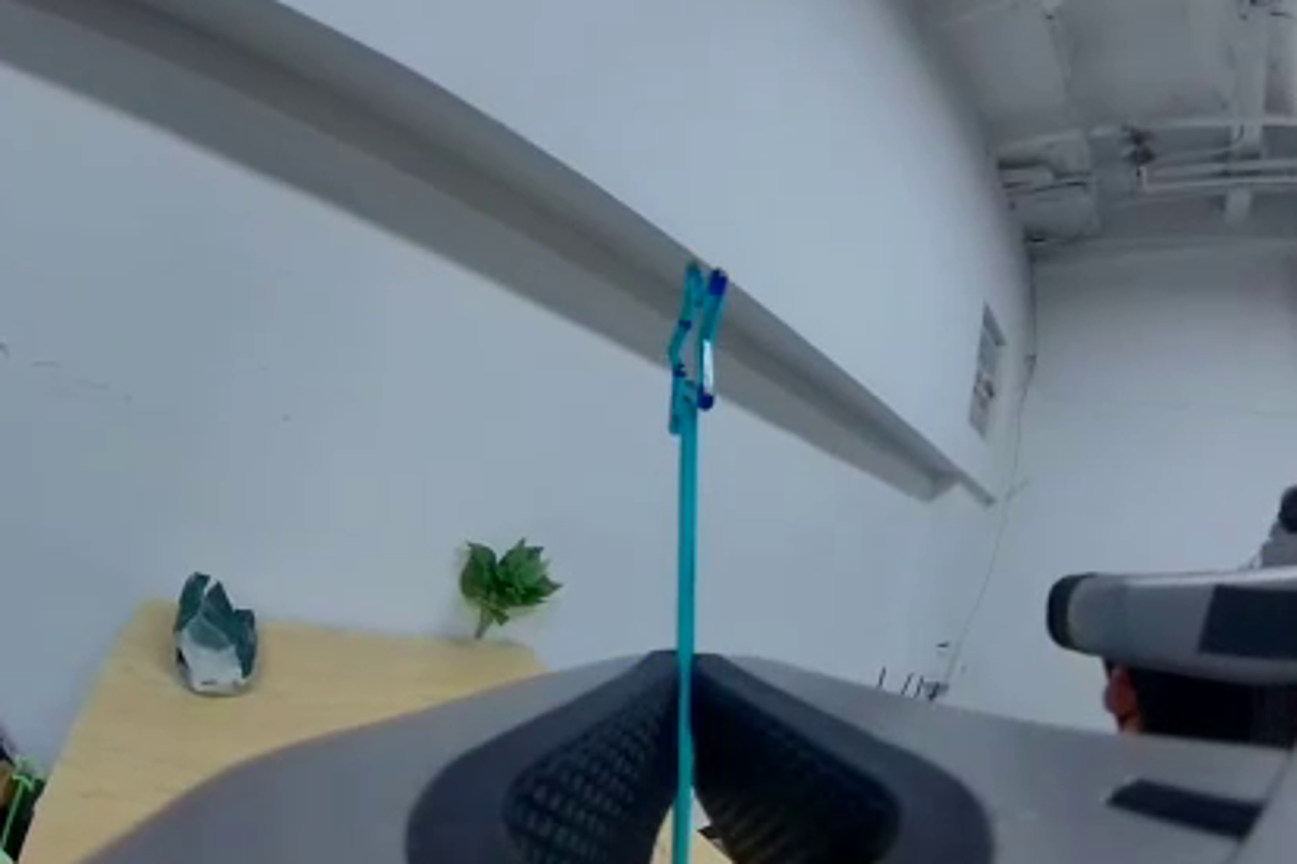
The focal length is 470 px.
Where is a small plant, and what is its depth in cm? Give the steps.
Location: (513, 579)
Endpoints: (464, 596), (542, 554)
Span in the image = √((542 − 464)² + (596 − 554)²) = 89 px
Actual span ≈ 15.2 cm
Depth = focal length × actual span / span in the image = 470 × 15.2 / 89 = 80.3 cm
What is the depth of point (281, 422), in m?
0.556
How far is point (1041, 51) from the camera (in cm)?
145.6
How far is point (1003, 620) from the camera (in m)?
2.229
